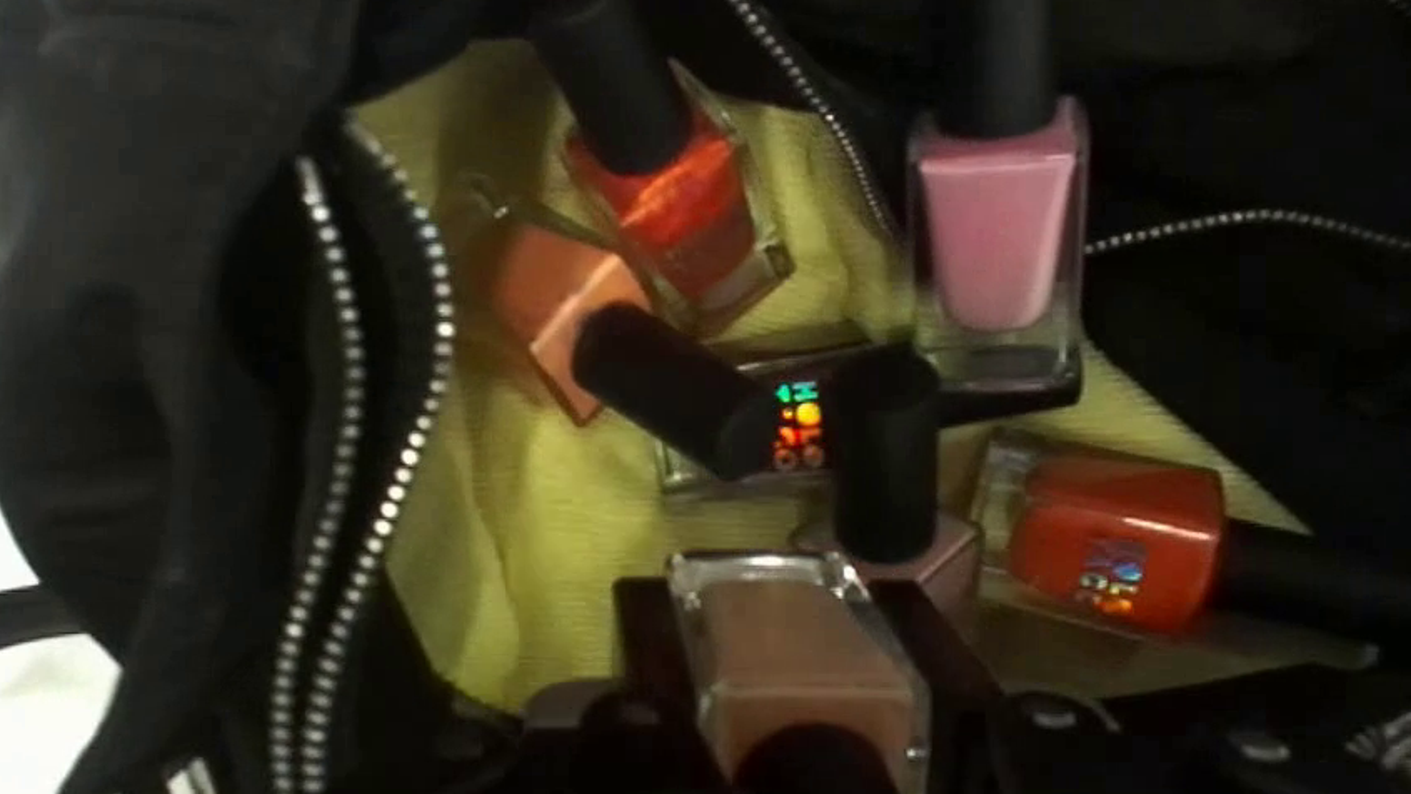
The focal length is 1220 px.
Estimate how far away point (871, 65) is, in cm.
19.8
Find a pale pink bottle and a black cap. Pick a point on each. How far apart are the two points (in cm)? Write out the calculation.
Pale pink bottle: at (1001, 137), depth ~ 19.0 cm
Black cap: at (607, 62), depth ~ 18.2 cm
Gap in the image plane ~ 6.2 cm
Depth gap = 19.0 - 18.2 = 0.8 cm
Straight-line distance = sqrt(gap in the image plane**2 + depth gap**2) = sqrt(6.2**2 + 0.8**2) = 6.3 cm
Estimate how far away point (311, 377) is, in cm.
12.4
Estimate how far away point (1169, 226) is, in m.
0.21
